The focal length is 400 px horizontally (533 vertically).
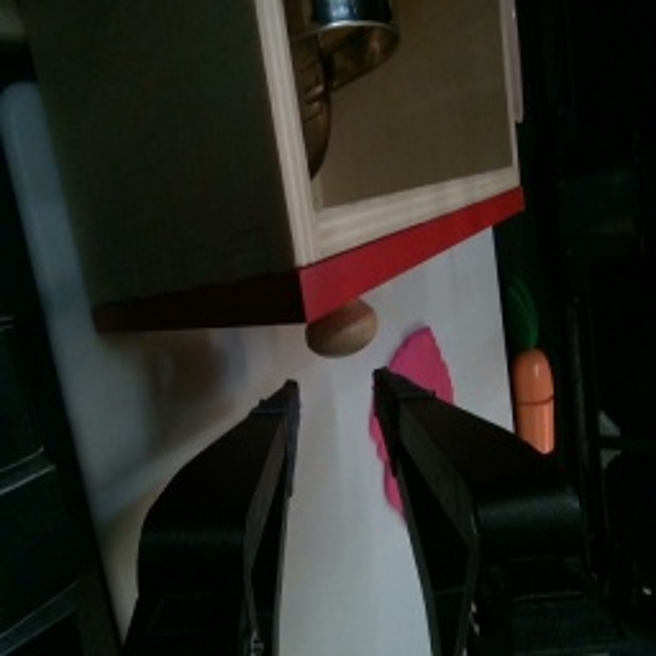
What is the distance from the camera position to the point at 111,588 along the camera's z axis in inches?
4.88

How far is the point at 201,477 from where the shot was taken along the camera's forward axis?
3.29 inches

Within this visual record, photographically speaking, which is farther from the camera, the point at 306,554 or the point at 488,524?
the point at 306,554

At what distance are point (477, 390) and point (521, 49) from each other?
33.5 cm

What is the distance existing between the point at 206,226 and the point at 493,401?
1.080 ft

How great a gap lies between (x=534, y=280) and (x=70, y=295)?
18.30 inches

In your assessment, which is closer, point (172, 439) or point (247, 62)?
point (247, 62)

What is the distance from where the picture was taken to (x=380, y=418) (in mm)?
138

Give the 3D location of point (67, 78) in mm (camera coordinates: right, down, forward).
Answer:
(-69, -50, 104)

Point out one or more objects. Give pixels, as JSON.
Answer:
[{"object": "drawer knob", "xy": [342, 331]}]

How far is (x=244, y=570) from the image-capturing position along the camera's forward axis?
70 millimetres

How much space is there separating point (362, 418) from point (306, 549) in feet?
0.198

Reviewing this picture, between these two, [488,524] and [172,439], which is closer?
[488,524]

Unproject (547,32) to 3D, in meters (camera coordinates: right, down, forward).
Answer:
(0.309, -0.314, 0.558)

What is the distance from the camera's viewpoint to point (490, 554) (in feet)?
0.233

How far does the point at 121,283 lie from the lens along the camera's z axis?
107 mm

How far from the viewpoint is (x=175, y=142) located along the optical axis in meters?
0.083

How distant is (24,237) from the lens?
11.1 centimetres
